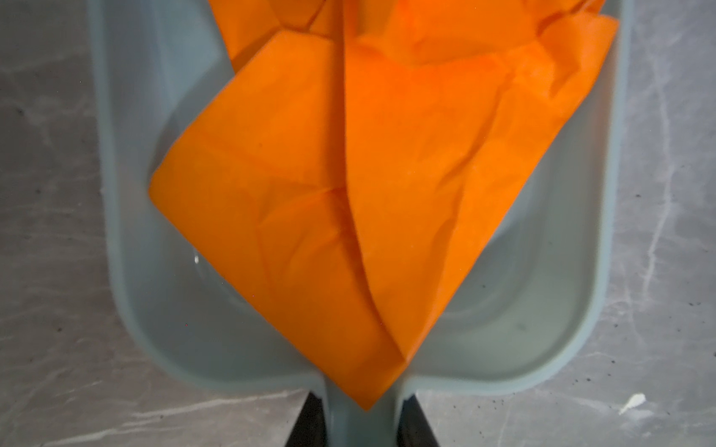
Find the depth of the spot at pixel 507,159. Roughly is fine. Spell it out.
Seven centimetres
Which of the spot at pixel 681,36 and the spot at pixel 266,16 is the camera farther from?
The spot at pixel 681,36
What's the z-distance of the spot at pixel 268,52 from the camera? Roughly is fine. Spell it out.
Seven centimetres
